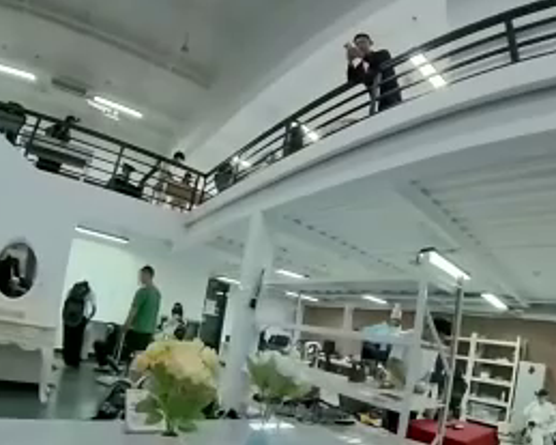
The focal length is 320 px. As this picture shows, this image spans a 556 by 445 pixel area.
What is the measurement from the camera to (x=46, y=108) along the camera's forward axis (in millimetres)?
6076

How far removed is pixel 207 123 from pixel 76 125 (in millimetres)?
2377

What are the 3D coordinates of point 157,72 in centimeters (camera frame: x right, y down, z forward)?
(-224.0, -290.0, 613.4)

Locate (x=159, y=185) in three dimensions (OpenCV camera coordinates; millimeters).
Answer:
(-1992, -667, 5597)

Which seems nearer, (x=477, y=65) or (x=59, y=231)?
(x=477, y=65)

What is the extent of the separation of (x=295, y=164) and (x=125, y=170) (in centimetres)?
336.6

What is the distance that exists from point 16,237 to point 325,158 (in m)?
3.187

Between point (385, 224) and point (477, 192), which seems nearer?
point (477, 192)

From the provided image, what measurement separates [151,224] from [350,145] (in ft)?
12.051

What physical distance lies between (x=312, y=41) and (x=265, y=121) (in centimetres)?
172.9

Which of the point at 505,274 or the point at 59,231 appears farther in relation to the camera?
the point at 505,274

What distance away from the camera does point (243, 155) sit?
16.906ft

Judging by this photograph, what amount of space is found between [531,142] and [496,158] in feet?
0.871

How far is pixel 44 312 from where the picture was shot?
297.0 centimetres

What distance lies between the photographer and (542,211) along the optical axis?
269.7cm

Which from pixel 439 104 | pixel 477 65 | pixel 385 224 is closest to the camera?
pixel 439 104

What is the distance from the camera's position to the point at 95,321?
4644 millimetres

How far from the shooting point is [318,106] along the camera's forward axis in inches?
153.60

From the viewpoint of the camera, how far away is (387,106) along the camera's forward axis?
3115 mm

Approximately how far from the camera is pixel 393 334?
77.84 inches

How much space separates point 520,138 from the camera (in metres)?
1.672

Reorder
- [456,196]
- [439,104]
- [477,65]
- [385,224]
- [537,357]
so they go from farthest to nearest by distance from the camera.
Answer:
1. [537,357]
2. [385,224]
3. [456,196]
4. [477,65]
5. [439,104]

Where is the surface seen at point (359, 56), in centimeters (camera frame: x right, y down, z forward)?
(80.7, -176.7, 337.8)
